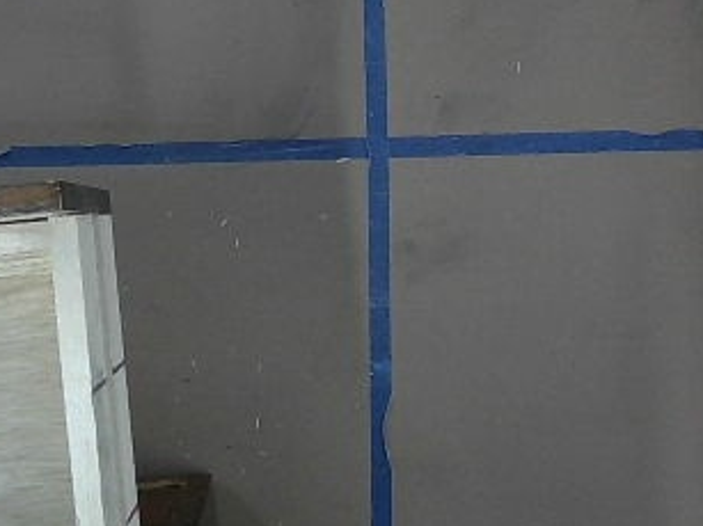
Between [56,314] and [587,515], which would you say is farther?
[587,515]

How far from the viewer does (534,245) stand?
1.662 ft

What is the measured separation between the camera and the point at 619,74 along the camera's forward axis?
502 millimetres

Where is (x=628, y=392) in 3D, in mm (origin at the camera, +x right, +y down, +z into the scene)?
(130, 61, 515)

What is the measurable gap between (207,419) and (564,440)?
0.169 m

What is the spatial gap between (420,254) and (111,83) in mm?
166

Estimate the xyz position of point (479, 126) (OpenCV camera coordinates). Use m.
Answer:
(0.059, -0.064, 0.500)

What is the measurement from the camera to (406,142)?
1.638 feet

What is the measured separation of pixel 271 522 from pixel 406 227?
0.155 metres

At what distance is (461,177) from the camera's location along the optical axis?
50.2 cm

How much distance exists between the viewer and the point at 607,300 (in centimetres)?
51.1

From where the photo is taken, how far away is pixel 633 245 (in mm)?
509

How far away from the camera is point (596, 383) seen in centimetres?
51.4

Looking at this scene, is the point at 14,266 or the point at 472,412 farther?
the point at 472,412

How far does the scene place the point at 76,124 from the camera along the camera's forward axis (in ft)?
1.612

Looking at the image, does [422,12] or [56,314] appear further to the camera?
[422,12]

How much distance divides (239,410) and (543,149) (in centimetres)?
18.9

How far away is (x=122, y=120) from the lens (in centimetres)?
49.2

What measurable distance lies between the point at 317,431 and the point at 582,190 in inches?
6.63

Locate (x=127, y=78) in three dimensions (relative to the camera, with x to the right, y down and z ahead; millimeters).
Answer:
(-105, -86, 490)

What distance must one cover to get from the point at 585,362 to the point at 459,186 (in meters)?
0.102
